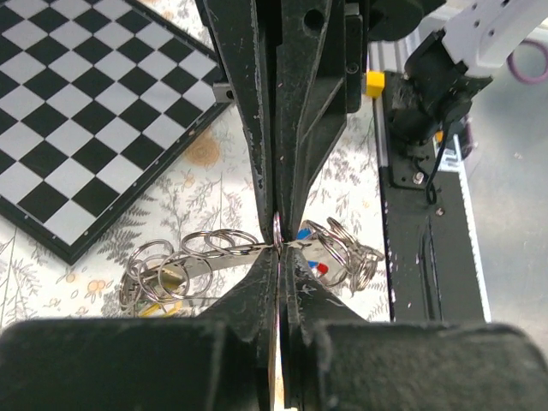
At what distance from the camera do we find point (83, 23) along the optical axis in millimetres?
484

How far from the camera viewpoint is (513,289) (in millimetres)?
457

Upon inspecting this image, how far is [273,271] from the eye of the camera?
0.11 m

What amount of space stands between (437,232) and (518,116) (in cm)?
28.5

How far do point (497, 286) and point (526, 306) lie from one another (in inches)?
1.75

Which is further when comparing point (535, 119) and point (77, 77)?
point (535, 119)

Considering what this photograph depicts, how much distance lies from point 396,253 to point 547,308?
21.3 cm

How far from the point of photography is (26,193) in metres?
0.39

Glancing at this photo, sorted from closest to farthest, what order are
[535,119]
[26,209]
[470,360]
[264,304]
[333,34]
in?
[470,360]
[264,304]
[333,34]
[26,209]
[535,119]

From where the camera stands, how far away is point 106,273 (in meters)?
0.39

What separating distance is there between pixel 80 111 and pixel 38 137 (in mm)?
53

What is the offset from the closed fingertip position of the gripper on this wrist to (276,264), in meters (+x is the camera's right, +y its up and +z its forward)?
(-0.003, 0.001, -0.029)

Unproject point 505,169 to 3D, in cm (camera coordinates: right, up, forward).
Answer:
(34.8, 5.3, 53.4)

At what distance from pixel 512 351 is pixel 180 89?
1.597ft

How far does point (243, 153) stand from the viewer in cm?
47.2

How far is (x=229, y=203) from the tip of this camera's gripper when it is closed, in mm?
300

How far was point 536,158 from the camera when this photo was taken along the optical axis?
21.78 inches

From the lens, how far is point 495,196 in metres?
0.51

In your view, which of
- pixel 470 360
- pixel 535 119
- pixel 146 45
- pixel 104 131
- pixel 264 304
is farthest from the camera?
pixel 535 119

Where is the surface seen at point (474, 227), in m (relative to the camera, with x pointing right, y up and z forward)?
(0.272, -0.030, 0.484)

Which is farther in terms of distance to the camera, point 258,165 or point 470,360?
point 258,165

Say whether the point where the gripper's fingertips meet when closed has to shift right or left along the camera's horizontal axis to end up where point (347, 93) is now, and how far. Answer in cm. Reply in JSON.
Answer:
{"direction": "right", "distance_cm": 3.0}

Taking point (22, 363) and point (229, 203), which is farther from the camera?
point (229, 203)

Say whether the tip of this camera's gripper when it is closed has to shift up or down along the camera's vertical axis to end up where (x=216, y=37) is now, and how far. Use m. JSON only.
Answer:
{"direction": "up", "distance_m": 0.081}

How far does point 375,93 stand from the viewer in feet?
1.78

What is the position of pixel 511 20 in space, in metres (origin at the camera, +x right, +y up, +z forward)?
(0.224, 0.175, 0.335)

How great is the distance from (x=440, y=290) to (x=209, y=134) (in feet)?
1.14
